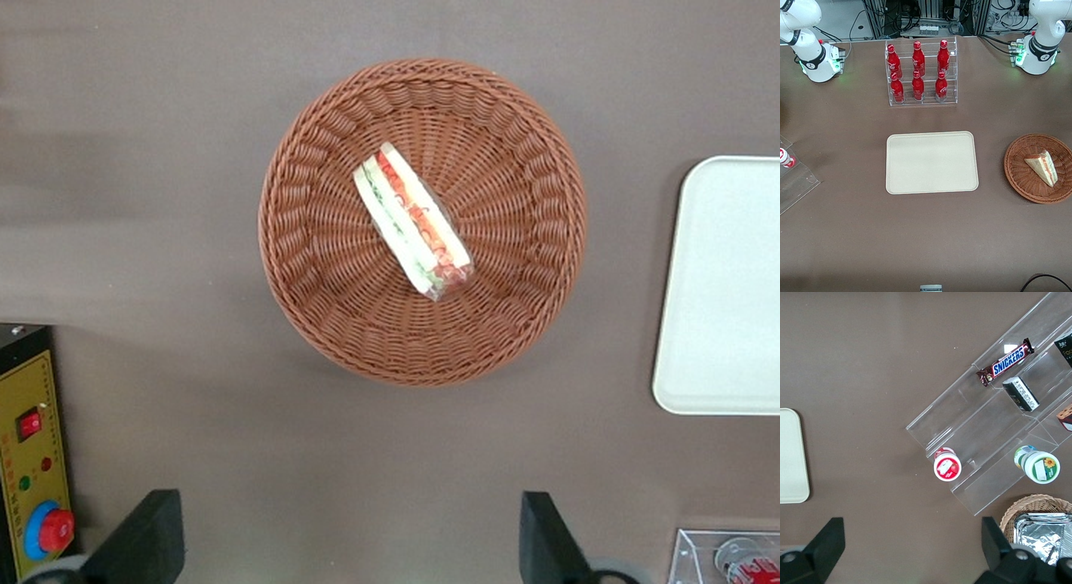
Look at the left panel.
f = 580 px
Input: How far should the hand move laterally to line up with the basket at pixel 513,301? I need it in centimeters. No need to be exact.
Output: right 13 cm
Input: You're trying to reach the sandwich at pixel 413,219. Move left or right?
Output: right
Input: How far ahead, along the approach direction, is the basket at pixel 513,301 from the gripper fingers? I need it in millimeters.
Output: 407 mm
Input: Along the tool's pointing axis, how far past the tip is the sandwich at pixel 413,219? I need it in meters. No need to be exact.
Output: 0.33 m
